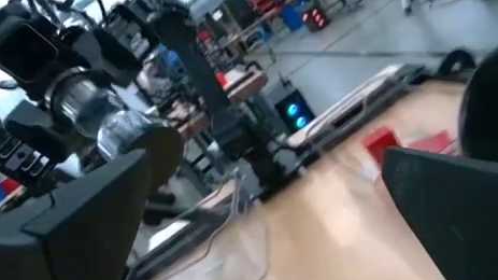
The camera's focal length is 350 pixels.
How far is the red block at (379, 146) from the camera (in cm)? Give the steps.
Real size: about 4.4 cm
Opposite edges: (370, 154), (394, 136)
Size in the image = sqrt((394 - 370)^2 + (154 - 136)^2) = 30 px
Distance from the camera = focal length * real size / size in the image = 350 * 4.4 / 30 = 51.3 cm
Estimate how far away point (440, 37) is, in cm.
316.4
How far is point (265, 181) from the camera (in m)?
0.699
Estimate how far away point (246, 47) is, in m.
5.333
